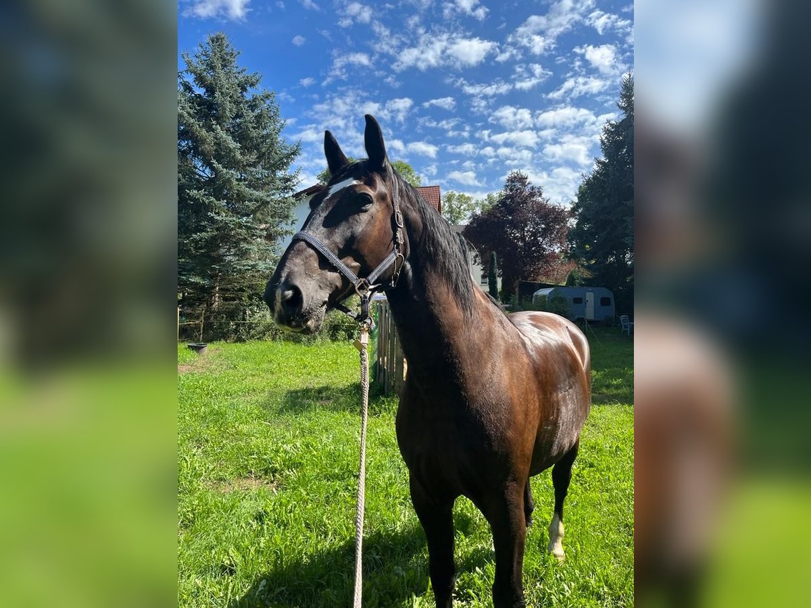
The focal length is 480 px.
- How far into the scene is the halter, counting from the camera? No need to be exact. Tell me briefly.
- The halter has a depth from the camera of 1.8 metres.
